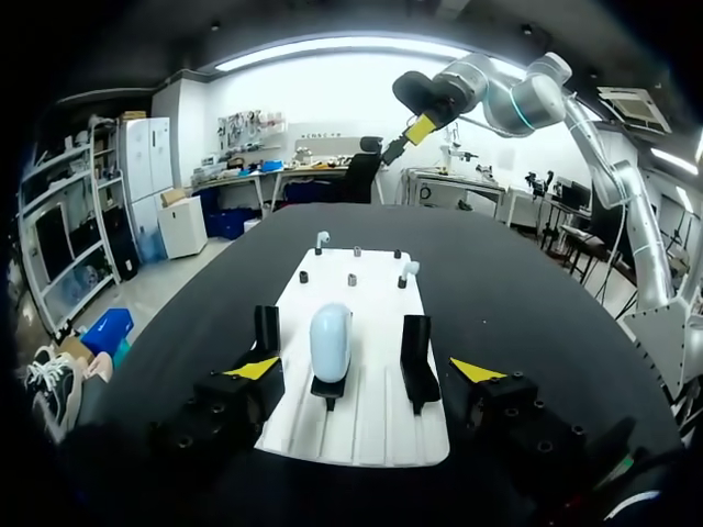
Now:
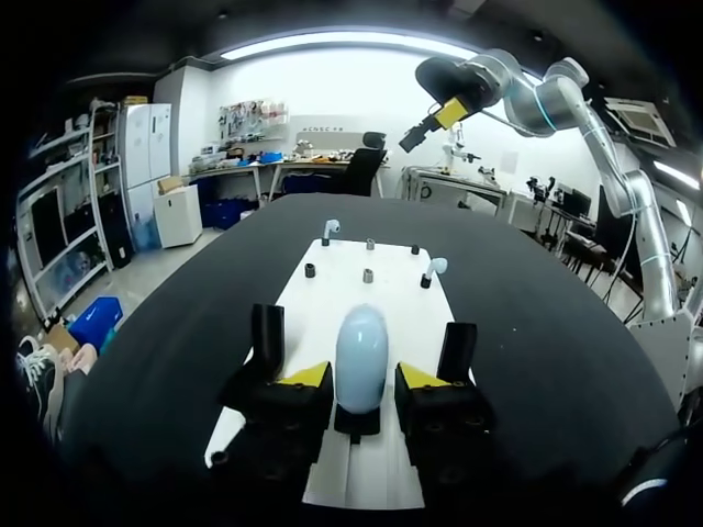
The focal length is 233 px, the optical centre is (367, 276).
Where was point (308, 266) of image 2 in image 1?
[301, 273]
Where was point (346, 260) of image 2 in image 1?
[335, 267]
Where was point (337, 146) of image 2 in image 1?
[336, 152]
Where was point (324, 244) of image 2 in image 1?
[317, 253]
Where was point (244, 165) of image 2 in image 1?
[245, 174]
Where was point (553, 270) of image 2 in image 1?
[537, 266]
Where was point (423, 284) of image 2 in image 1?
[400, 285]
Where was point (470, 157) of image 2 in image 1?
[467, 156]
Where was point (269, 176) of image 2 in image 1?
[271, 184]
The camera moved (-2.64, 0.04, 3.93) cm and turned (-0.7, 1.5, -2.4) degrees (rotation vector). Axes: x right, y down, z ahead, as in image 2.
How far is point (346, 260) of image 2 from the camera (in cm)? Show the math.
Match in image 1: (335, 267)
Lens distortion: small
Without the rotation = (335, 267) rotated by (0.7, -1.5, 2.4) degrees = (329, 263)
Disparity in x = 329 - 346 = -17 px
Pixels from centre = 329 - 367 = -38 px
Depth = (focal length * move right - pixels from centre * move ahead) / disparity = (233 * (-2.64) - (-38) * 3.93) / (-17) = (-615.12 - (-149.34)) / (-17) = -465.78 / (-17) = 27.4 cm
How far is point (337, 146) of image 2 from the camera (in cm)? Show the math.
Match in image 1: (336, 152)
Lens distortion: too large to triangulate
Depth ~ 263.4 cm
